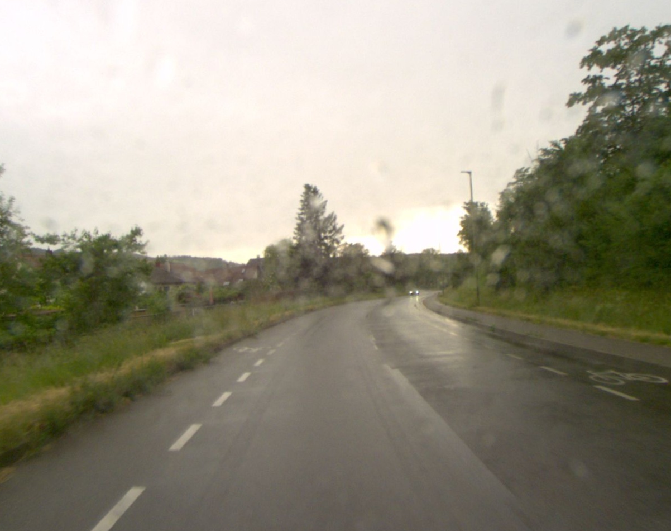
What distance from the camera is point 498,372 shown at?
31.9 ft

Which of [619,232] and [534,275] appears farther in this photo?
[534,275]

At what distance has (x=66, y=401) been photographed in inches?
235

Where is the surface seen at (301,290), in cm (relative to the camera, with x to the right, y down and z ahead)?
(-421, 308, 5957)

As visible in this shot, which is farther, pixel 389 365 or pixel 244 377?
pixel 389 365

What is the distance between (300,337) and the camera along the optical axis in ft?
59.0

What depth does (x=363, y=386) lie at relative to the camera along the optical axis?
869 cm

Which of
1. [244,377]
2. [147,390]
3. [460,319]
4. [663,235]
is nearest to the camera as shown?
[147,390]

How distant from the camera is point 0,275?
13614mm

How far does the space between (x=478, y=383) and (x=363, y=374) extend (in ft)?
7.44

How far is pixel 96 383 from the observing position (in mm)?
8124

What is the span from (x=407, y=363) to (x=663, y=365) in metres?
4.64

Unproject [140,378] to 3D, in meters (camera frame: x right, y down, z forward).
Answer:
(-3.25, 1.87, 8.12)

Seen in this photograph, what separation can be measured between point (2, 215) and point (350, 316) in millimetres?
19489

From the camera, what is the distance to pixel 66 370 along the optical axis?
323 inches

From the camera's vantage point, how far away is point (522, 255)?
2581 cm

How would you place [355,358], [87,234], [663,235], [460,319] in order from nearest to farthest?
1. [355,358]
2. [663,235]
3. [87,234]
4. [460,319]

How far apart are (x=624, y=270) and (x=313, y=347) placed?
11.2 m

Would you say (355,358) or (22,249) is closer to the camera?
(355,358)

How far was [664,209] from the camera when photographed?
14.8m

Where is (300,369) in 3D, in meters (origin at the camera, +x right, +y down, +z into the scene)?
(-0.81, 2.28, 10.95)

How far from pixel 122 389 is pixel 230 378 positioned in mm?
2775

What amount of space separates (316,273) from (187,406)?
196 feet
